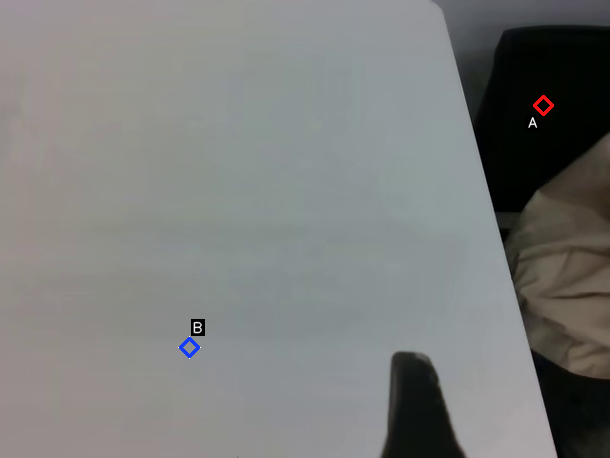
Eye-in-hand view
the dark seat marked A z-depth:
892 millimetres
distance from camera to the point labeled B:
474 millimetres
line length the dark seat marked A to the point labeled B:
687 millimetres
